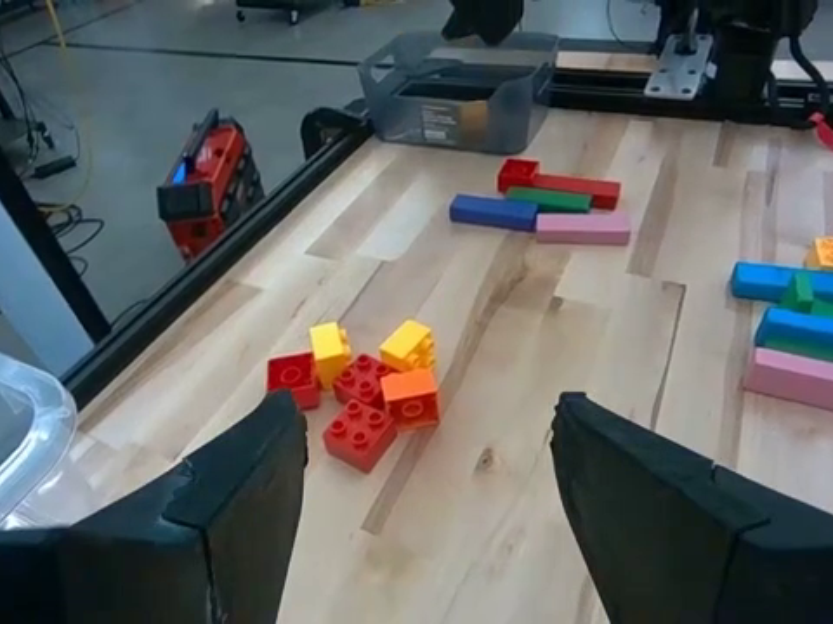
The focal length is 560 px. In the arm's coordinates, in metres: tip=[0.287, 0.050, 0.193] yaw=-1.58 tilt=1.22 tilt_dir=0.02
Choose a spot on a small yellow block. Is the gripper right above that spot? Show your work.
Small yellow block: pixel (406, 354)
Where the gripper would land: below the picture
Error right in the picture ≈ -0.010 m
Error up in the picture ≈ 0.186 m
Picture right, in the arm's axes = (cos(yaw), sin(yaw)) = (cos(-1.58), sin(-1.58)) = (-0.009, -1.000)
Picture up, in the arm's axes = (-sin(yaw), cos(yaw)) = (1.000, -0.009)
Move = error right · picture right + error up · picture up = -0.010 · (-0.009, -1.000) + 0.186 · (1.000, -0.009) = (0.186, 0.008) m
Target = tip + move = (0.287, 0.050) + (0.186, 0.008) = (0.473, 0.058) m
Length of the move = √(0.186² + 0.008²) = 0.186 m
Lined up (within 0.02 m)? 0.186 ≥ 0.02, so no
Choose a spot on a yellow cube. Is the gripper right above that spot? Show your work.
Yellow cube: pixel (327, 335)
Where the gripper would land: below the picture
Error right in the picture ≈ -0.063 m
Error up in the picture ≈ 0.211 m
Picture right, in the arm's axes = (cos(yaw), sin(yaw)) = (cos(-1.58), sin(-1.58)) = (-0.009, -1.000)
Picture up, in the arm's axes = (-sin(yaw), cos(yaw)) = (1.000, -0.009)
Move = error right · picture right + error up · picture up = -0.063 · (-0.009, -1.000) + 0.211 · (1.000, -0.009) = (0.212, 0.061) m
Target = tip + move = (0.287, 0.050) + (0.212, 0.061) = (0.499, 0.111) m
Length of the move = √(0.212² + 0.061²) = 0.221 m
Lined up (within 0.02 m)? 0.221 ≥ 0.02, so no
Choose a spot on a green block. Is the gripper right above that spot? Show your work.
Green block: pixel (554, 201)
Where the gripper would land: below the picture
Error right in the picture ≈ 0.127 m
Error up in the picture ≈ 0.369 m
Picture right, in the arm's axes = (cos(yaw), sin(yaw)) = (cos(-1.58), sin(-1.58)) = (-0.009, -1.000)
Picture up, in the arm's axes = (-sin(yaw), cos(yaw)) = (1.000, -0.009)
Move = error right · picture right + error up · picture up = 0.127 · (-0.009, -1.000) + 0.369 · (1.000, -0.009) = (0.368, -0.130) m
Target = tip + move = (0.287, 0.050) + (0.368, -0.130) = (0.655, -0.080) m
Length of the move = √(0.368² + (-0.130)²) = 0.390 m
Lined up (within 0.02 m)? 0.390 ≥ 0.02, so no
